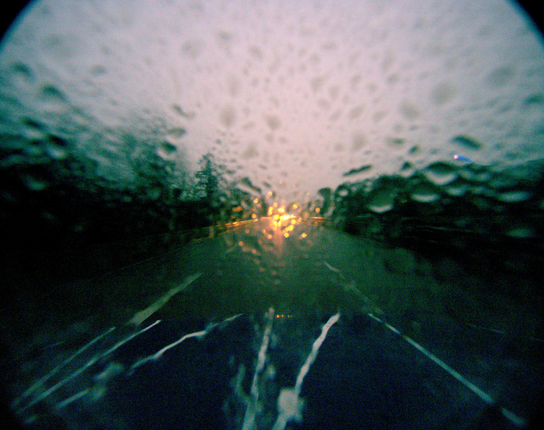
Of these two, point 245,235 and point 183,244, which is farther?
point 245,235

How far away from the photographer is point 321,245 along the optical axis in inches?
406

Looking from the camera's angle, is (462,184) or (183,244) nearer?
(183,244)

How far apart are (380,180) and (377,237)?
56974mm

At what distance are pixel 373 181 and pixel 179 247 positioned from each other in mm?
67851

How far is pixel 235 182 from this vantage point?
6614cm

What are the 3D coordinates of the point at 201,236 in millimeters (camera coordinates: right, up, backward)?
(-6212, -1701, -16523)

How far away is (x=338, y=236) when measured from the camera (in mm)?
14016

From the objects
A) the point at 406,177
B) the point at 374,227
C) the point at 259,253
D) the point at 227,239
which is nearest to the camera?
the point at 259,253

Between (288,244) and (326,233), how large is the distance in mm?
6695

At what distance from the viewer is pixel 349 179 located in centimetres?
7012

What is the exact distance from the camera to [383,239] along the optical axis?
11.4 meters

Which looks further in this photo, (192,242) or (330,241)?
(192,242)

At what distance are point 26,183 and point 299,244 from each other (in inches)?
748

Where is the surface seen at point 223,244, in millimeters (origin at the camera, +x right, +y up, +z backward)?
(-3145, -1727, -12170)

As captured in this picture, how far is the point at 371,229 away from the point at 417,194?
179 ft

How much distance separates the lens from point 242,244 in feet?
37.3

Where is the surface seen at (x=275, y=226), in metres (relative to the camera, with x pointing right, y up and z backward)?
(0.05, -0.17, -3.58)

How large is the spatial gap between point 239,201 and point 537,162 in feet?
364

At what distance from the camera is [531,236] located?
4.75 meters

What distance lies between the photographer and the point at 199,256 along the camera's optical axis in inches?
343

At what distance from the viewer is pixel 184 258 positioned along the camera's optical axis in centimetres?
843

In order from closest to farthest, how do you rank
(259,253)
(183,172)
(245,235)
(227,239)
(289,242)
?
(259,253)
(289,242)
(227,239)
(245,235)
(183,172)
